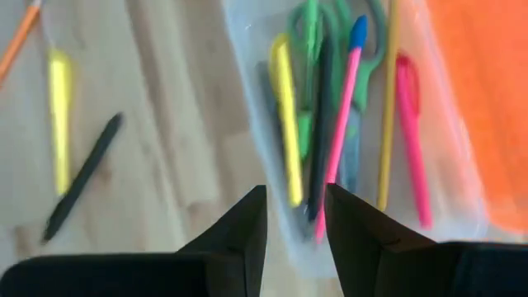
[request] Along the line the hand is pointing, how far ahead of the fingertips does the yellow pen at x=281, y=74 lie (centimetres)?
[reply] 12.1
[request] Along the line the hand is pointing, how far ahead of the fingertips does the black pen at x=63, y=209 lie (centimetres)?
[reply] 11.6
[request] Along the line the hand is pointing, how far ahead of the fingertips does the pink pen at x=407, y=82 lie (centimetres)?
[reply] 10.6
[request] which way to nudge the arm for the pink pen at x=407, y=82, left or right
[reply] right
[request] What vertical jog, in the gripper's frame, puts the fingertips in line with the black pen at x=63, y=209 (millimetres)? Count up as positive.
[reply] -84
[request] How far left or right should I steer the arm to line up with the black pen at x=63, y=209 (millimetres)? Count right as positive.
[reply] -204
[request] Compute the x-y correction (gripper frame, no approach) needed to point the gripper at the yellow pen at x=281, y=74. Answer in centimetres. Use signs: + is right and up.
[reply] [-0.1, 3.7]
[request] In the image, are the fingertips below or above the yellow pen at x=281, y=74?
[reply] below
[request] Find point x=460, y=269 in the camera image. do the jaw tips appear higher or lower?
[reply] higher
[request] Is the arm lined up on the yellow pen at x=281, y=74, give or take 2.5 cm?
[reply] no
